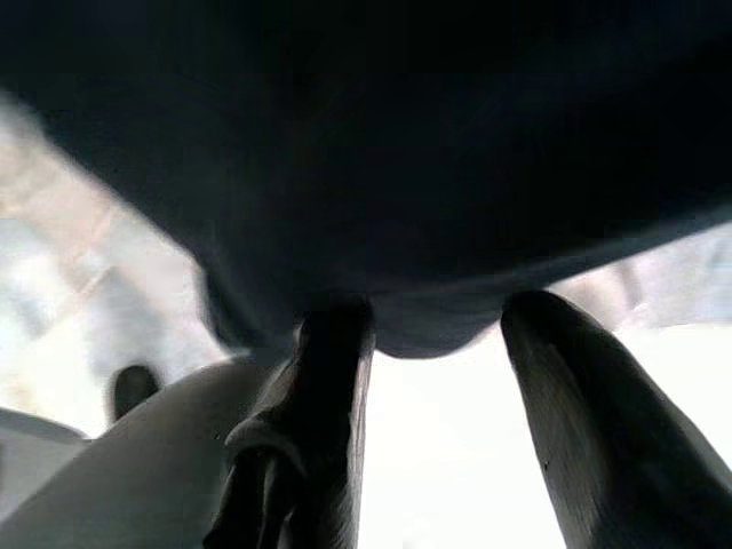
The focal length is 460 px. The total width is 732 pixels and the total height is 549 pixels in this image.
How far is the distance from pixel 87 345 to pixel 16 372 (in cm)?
9.3

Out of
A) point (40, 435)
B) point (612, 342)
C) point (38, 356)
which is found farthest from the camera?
point (38, 356)

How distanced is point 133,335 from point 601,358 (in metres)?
0.64

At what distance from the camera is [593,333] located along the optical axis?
7.8 centimetres

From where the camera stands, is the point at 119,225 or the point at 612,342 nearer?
the point at 612,342

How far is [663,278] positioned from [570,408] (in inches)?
27.82

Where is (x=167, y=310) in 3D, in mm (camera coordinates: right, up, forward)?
(-267, -51, 607)

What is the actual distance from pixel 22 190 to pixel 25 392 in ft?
0.88

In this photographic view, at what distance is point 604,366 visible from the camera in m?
0.07

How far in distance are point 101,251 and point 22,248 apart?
102 millimetres

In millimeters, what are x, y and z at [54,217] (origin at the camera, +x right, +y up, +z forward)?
(-421, 72, 609)

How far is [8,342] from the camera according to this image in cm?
59.2

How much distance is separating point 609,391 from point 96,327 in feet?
2.19

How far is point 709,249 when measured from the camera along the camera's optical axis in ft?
2.17

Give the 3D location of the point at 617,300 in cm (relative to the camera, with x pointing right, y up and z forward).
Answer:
(34.8, -4.0, 64.6)

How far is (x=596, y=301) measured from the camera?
25.33 inches

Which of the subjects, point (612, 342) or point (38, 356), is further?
point (38, 356)

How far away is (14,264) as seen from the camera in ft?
1.97

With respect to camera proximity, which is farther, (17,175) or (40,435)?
(17,175)

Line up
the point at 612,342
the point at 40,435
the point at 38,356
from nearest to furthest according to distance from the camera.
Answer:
1. the point at 612,342
2. the point at 40,435
3. the point at 38,356

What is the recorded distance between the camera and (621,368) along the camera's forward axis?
73 mm

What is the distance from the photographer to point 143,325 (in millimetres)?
604

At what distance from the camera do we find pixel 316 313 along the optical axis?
0.293 feet
